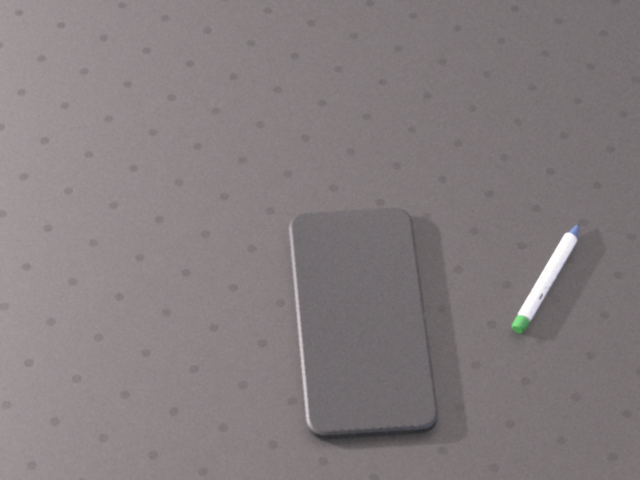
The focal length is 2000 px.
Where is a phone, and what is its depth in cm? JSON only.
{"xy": [361, 324], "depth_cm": 119.6}
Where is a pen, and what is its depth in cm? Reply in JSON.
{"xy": [545, 280], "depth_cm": 121.6}
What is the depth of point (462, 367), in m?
1.189
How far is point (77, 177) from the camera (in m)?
1.266
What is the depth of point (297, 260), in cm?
122.2
